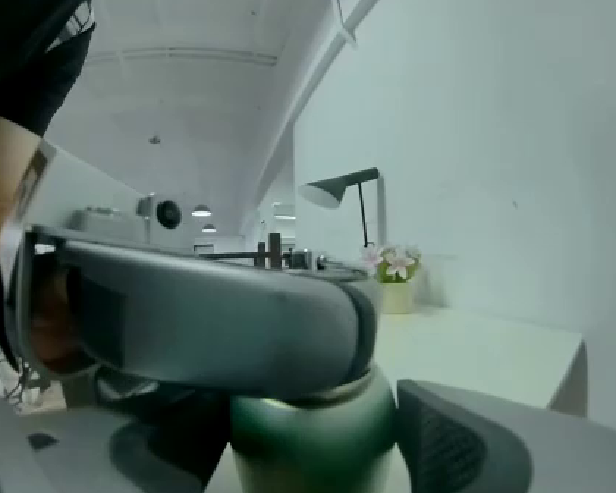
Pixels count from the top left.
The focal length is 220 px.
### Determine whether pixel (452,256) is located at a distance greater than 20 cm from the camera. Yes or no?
Yes.

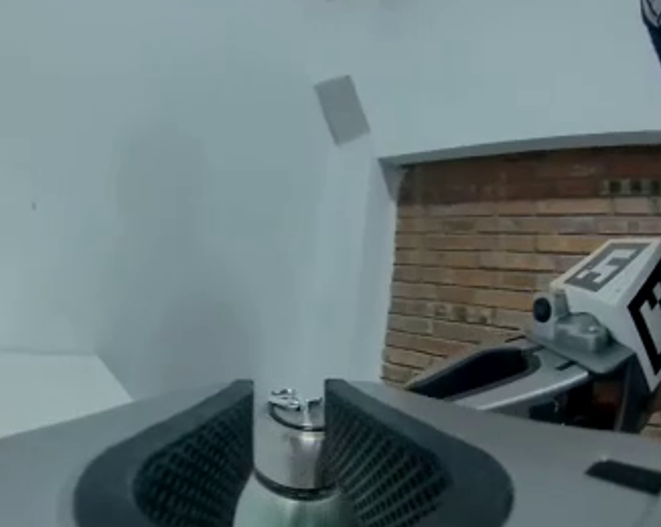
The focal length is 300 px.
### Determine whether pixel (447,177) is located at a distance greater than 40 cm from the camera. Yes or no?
Yes.

